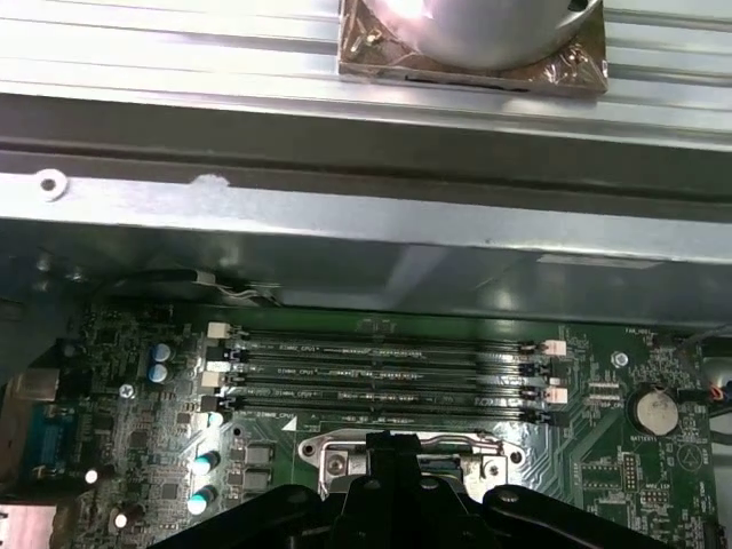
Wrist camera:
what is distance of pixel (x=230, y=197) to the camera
67 millimetres

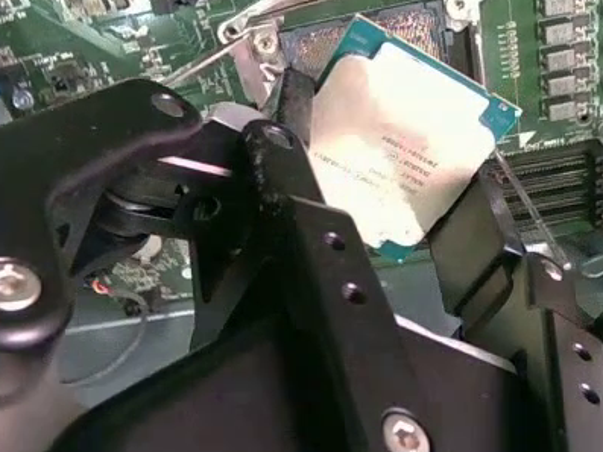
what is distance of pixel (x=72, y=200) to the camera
83 millimetres

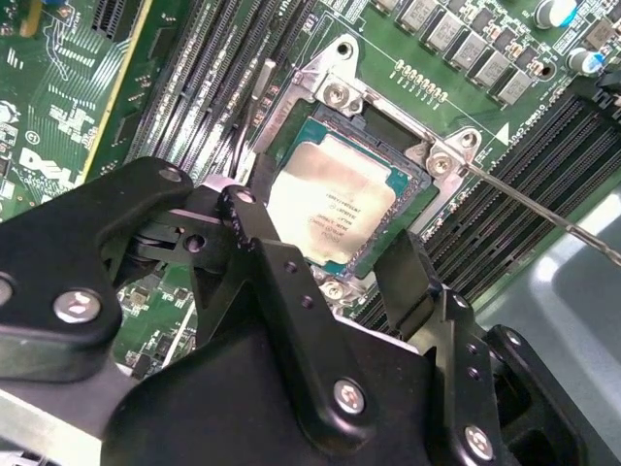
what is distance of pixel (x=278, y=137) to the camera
143 millimetres

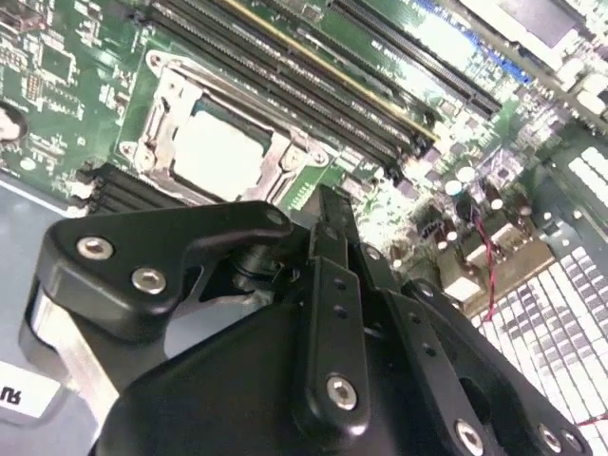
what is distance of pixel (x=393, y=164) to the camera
195 millimetres

